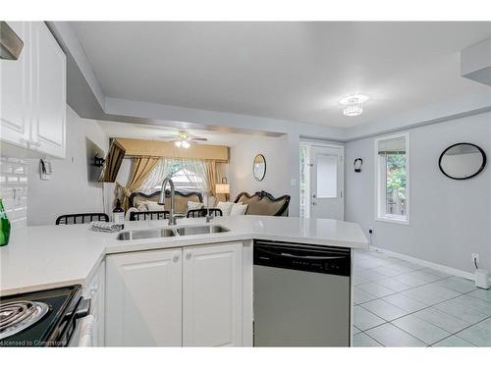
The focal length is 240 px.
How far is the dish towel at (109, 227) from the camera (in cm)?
178.2
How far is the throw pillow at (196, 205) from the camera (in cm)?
562.5
